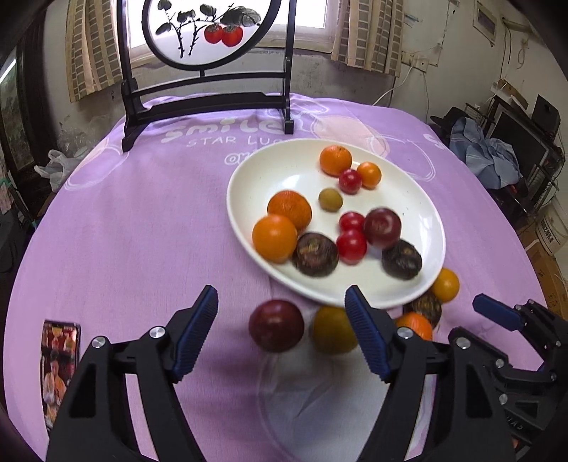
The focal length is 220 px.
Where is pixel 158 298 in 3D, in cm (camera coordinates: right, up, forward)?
(-11.3, -6.0, 17.4)

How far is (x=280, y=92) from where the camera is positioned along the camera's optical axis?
909mm

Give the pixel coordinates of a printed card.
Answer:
(59, 359)

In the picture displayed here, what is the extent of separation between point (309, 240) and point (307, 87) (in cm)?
102.0

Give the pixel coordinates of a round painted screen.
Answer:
(204, 47)

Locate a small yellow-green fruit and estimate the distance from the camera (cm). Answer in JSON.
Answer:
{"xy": [329, 200], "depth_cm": 23.9}

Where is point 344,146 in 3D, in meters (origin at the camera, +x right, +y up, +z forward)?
(0.098, 0.134, 0.308)

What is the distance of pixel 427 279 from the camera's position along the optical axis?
6.66 inches

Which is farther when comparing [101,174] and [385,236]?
[101,174]

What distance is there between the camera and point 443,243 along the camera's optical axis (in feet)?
0.64

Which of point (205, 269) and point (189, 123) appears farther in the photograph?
point (189, 123)

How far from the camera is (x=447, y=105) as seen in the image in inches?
34.76

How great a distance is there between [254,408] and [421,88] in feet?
4.76

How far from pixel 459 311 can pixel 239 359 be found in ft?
0.78

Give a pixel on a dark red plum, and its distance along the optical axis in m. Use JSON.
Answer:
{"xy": [382, 227], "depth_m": 0.179}

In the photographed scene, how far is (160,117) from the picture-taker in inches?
14.80

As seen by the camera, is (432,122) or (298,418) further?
(432,122)

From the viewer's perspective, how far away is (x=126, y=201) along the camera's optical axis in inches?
9.66

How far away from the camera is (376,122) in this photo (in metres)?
0.43

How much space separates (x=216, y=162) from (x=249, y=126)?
0.434 feet

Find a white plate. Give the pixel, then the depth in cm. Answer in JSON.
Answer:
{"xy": [248, 185], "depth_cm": 24.7}

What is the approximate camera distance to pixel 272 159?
0.913ft
